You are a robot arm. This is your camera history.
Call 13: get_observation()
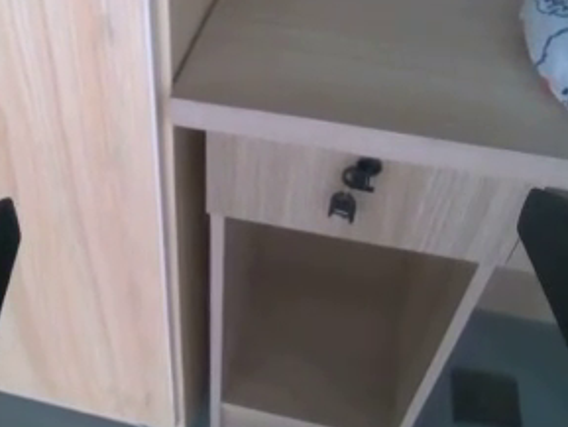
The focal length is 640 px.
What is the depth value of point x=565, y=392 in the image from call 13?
Looks like 43.5 inches.
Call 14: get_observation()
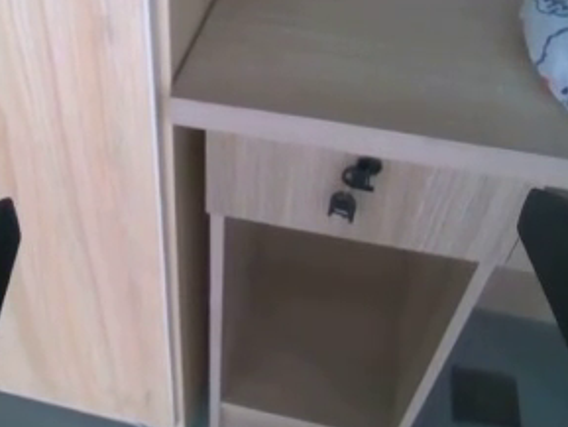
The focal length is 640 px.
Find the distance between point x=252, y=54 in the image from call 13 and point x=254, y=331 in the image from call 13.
Around 21.1 inches, point to point.
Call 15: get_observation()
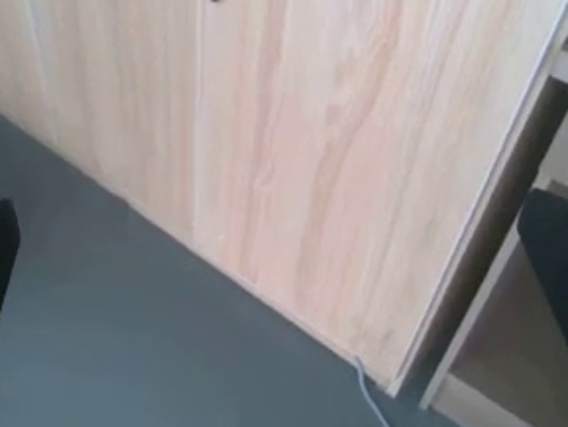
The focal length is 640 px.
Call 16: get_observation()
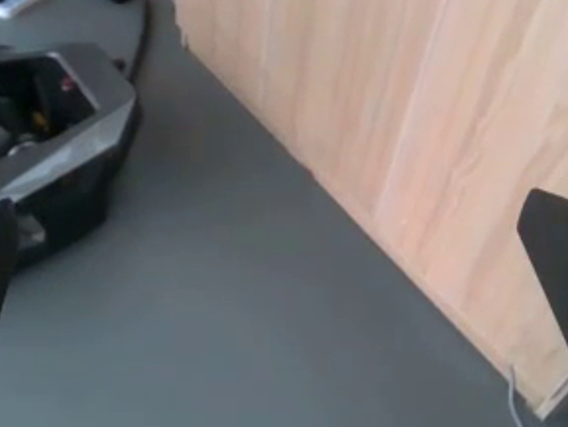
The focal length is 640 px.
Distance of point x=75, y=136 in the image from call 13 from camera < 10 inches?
No.
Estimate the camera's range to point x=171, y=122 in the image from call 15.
38.6 inches from the camera.
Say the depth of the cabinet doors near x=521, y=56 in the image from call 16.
Its depth is about 33.4 inches.
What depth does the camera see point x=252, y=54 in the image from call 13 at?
About 22.2 inches.
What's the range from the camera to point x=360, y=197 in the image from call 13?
The depth is 22.3 inches.
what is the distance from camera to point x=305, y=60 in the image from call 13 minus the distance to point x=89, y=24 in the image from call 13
It's 3.6 inches farther away.
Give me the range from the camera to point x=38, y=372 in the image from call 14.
Looks like 34.1 inches.
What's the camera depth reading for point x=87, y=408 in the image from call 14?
Looks like 36.0 inches.
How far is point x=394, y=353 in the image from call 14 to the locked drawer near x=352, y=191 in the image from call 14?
About 19.4 inches apart.
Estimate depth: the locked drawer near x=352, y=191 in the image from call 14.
Looks like 22.2 inches.
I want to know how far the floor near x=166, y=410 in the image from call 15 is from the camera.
It's about 38.7 inches away.
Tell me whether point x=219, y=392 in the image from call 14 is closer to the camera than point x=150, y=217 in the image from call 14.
No.
